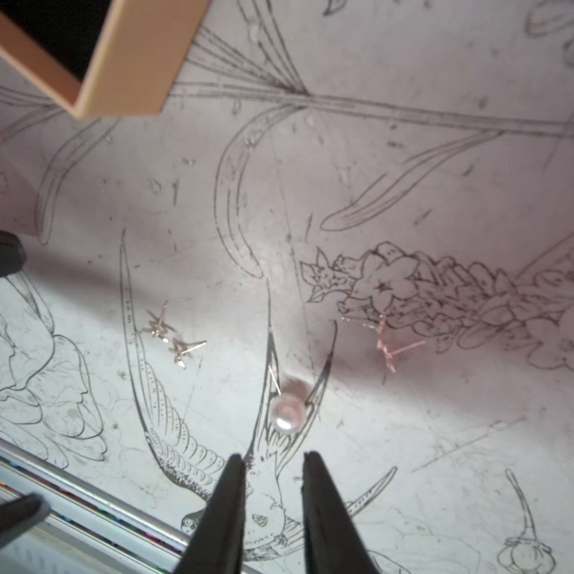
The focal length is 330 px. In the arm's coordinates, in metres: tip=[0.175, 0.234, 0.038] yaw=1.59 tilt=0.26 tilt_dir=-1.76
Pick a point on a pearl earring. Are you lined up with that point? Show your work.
Pearl earring: at (287, 412)
Spot straight below the gripper: (297, 394)
Error right in the image ~ -0.003 m
Error up in the image ~ -0.008 m
Image right, in the arm's axes = (cos(yaw), sin(yaw)) = (cos(1.59), sin(1.59)) = (-0.019, 1.000)
Image up, in the arm's axes = (-sin(yaw), cos(yaw)) = (-1.000, -0.019)
Move = error right * image right + error up * image up = -0.003 * (-0.019, 1.000) + (-0.008) * (-1.000, -0.019) = (0.008, -0.003) m
New position = tip + move = (0.175, 0.234) + (0.008, -0.003) = (0.183, 0.231) m
Distance to move = sqrt(0.008**2 + (-0.003)**2) = 0.009 m
Lined up (within 0.02 m)? 0.009 < 0.02, so yes
